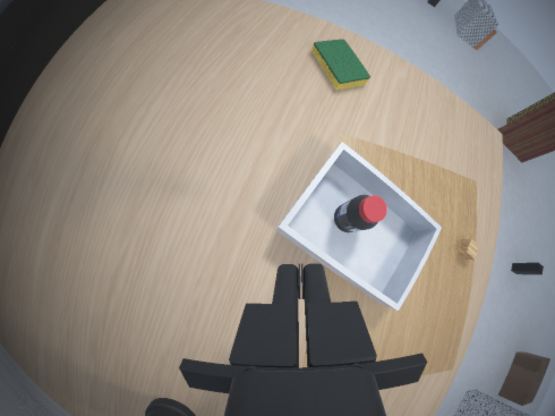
Q: what's the in-plane offset to the bottle @ (360, 213) from the tool tip's line
Answer in a sentence.
A: Jog 6.9 cm right and 0.6 cm up.
Q: For the gripper to line up with the sponge @ (340, 64), what vertical move in the end effector's frame is needed? Answer in a sentence.
A: Jog 23.2 cm up.
Q: to get to the spot at (307, 190), which way does the gripper go and how far on each axis
Reply in plain English.
A: 0.9 cm right, 2.7 cm up and 14.1 cm forward in the gripper frame.
Q: Left/right offset of the sponge @ (340, 64) with respect to the end effector? Tell me briefly.
A: Just about 7.2 cm right.
Q: Estimate the left/right move needed to align the gripper with the cube @ (468, 248). Tell me briefly.
A: Something like 29.7 cm right.
Q: What lateral offset do the fingertips have to make up to be aligned with the spot at (225, 188)? Tell me briefly.
A: Around 10.3 cm left.
Q: need to line up on the spot at (180, 345), how much each way
Tell me briefly.
A: About 17.3 cm left and 17.9 cm down.
Q: How far forward, along the gripper's axis, is the sponge @ (340, 64) from the tips of the jaws? Tell me briefly.
A: Around 27.4 cm forward.
